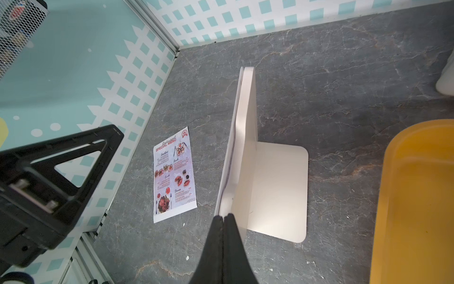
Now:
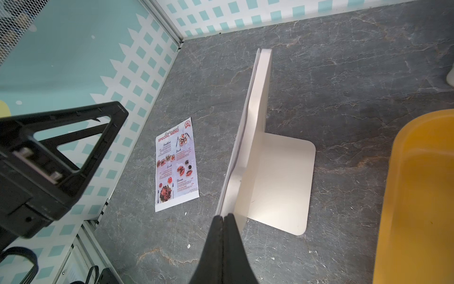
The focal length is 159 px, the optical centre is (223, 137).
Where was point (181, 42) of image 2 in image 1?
[177, 51]
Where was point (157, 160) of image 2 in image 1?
[155, 170]
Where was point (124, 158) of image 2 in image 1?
[122, 168]
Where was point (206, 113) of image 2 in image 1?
[203, 122]
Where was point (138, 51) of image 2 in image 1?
[134, 61]
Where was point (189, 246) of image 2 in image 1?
[187, 258]
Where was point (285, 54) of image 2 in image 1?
[279, 63]
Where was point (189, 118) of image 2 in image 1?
[185, 128]
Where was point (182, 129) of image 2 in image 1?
[179, 138]
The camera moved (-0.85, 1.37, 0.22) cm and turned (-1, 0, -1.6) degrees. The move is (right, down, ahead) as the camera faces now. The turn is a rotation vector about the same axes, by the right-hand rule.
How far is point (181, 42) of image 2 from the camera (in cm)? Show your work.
Same point in image 1: (177, 51)
Lens distortion: small, but non-square pixels can throw off triangulation
Depth ≈ 68.1 cm
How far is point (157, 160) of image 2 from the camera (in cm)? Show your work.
Same point in image 1: (155, 170)
Lens distortion: small
With the camera's turn undone = (155, 170) rotated by (1, 0, 1.6) degrees = (154, 165)
Disparity in y = 165 - 160 = 5 px, too small to triangulate
Depth ≈ 46.9 cm
